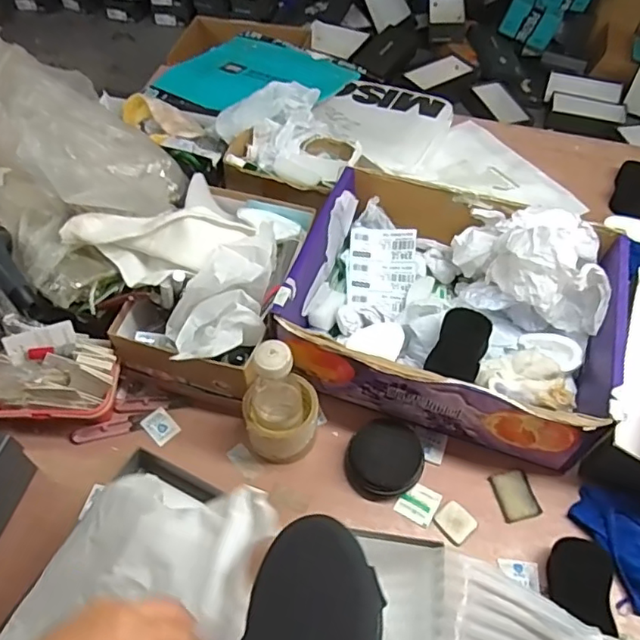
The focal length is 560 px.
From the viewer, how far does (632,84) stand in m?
2.152

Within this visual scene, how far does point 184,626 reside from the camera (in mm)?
337

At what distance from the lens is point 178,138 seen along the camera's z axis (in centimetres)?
97.4

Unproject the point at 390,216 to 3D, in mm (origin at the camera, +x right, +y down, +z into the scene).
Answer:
(109, -159, 868)

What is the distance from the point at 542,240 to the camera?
68.3 centimetres

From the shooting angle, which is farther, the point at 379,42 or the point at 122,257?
the point at 379,42

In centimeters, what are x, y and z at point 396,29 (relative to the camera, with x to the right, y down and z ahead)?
(32.8, -125.3, 243.3)

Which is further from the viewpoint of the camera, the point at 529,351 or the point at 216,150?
the point at 216,150

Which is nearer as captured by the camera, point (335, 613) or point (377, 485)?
point (335, 613)

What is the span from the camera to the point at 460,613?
1.721 feet

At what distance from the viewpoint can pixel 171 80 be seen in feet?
3.877

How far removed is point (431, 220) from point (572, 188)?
371 millimetres

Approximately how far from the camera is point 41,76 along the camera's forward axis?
765mm

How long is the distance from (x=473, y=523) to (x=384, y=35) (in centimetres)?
229.0

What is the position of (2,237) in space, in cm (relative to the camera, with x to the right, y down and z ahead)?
(-40.4, -10.6, 71.9)

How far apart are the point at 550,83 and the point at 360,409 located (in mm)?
2051

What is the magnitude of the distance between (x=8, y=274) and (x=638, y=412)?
2.629 ft

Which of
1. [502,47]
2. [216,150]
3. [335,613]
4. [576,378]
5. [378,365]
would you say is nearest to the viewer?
[335,613]

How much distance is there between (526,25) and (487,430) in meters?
2.280

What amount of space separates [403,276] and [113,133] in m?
0.461

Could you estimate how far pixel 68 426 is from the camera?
73.4 cm

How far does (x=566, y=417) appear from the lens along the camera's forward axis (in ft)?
2.005

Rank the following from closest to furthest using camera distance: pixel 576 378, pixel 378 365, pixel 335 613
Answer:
pixel 335 613 < pixel 378 365 < pixel 576 378
